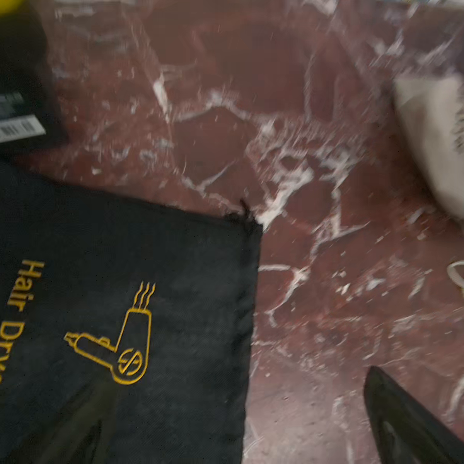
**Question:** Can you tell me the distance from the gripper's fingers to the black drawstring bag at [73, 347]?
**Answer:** roughly 0.164 m

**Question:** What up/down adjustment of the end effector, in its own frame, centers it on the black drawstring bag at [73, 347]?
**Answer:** 0.074 m down

